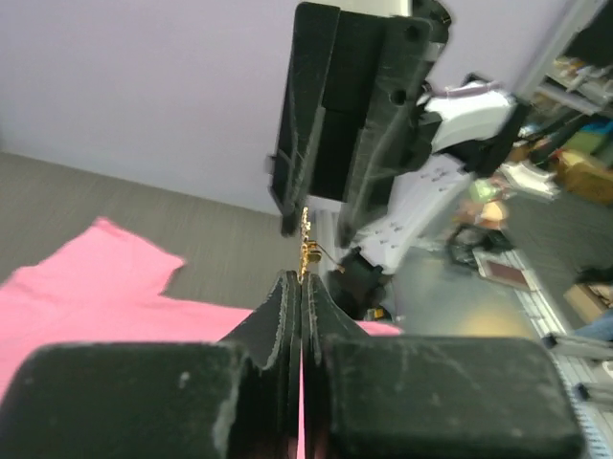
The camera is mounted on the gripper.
point (488, 244) observed depth: 975 mm
point (468, 382) ↔ point (549, 158) distance: 1553 mm
camera depth of point (549, 158): 1311 mm
closer to camera (point (260, 325) vs point (425, 13)): point (260, 325)
point (374, 33) to point (425, 13) straight line: 94 mm
3D dist point (138, 246) to point (260, 325): 646 mm
range to point (374, 33): 189 mm
